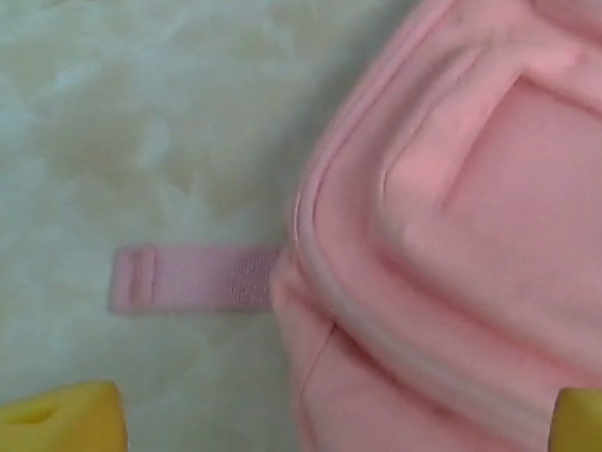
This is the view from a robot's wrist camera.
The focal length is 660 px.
depth of pixel column 382, row 341	17.0cm
depth at pixel column 345, row 321	17.8cm
farther from viewpoint pixel column 429, row 10 vs pixel column 389, row 308	pixel column 429, row 10
depth to pixel column 538, row 111	21.1cm
farther from viewpoint pixel column 320, row 42 vs pixel column 564, row 326	pixel column 320, row 42
Distance (pixel column 345, row 321, pixel column 389, row 308)	1.2cm
